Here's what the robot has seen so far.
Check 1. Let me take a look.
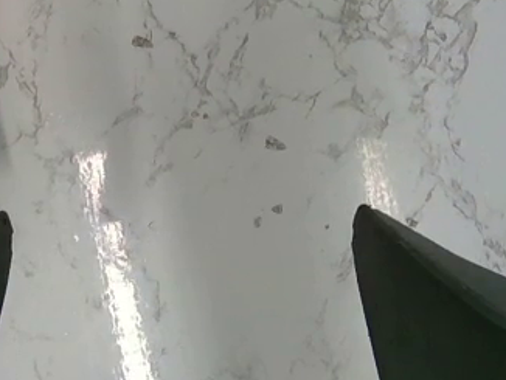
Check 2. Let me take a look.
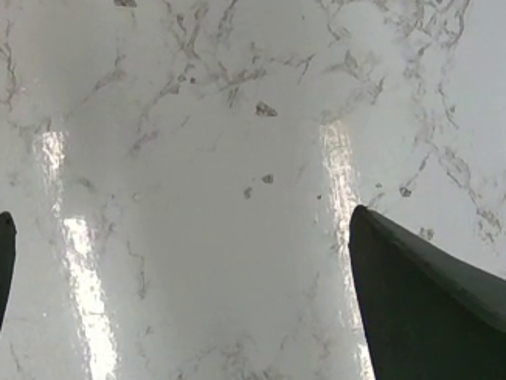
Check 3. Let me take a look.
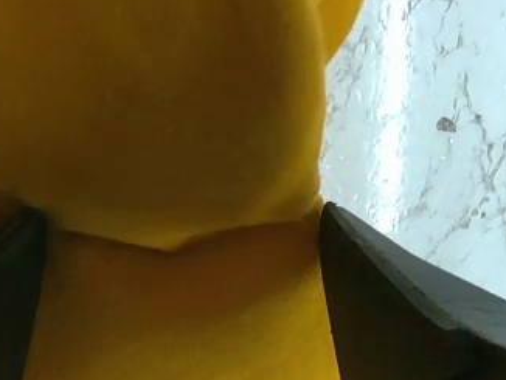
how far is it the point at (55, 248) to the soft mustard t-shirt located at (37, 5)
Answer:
58 millimetres
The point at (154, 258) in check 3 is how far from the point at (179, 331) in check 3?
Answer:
18 millimetres
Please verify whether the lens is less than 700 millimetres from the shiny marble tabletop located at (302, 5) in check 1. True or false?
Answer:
true
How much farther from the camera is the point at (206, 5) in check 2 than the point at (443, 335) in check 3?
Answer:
200 millimetres
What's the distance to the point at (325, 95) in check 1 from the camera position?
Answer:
317 millimetres
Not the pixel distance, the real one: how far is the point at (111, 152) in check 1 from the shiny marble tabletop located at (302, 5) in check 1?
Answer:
124 millimetres
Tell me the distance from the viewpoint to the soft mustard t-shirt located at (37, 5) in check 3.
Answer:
115 millimetres
